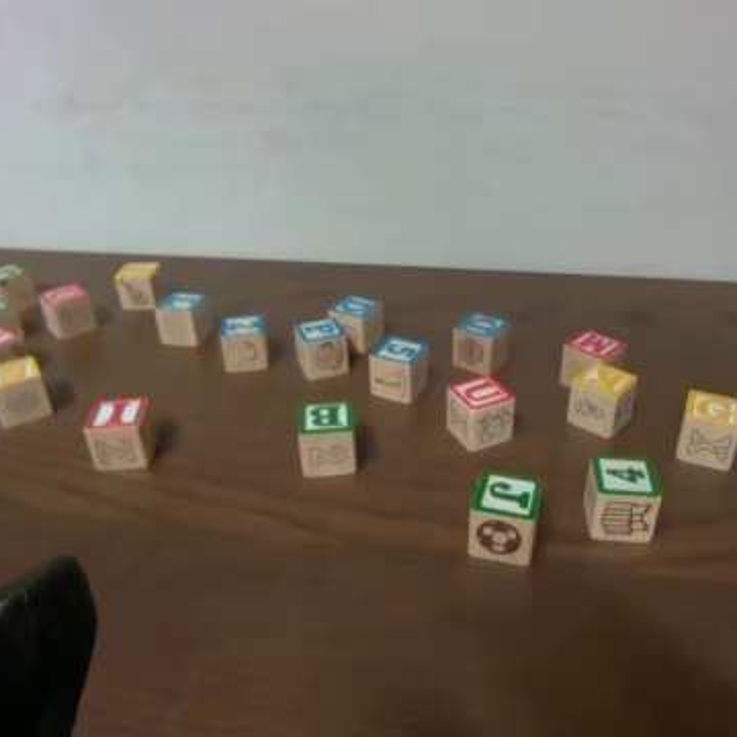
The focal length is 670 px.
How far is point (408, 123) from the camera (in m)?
0.571
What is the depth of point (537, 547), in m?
0.328
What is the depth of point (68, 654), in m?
0.086
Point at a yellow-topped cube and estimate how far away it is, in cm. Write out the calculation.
Location: (715, 412)
Opposite edges: (703, 466), (719, 396)
Size in the image = sqrt((719 - 703)**2 + (466 - 396)**2) = 72 px
Physical size ~ 4.1 cm
Distance = focal length * physical size / size in the image = 670 * 4.1 / 72 = 38.2 cm
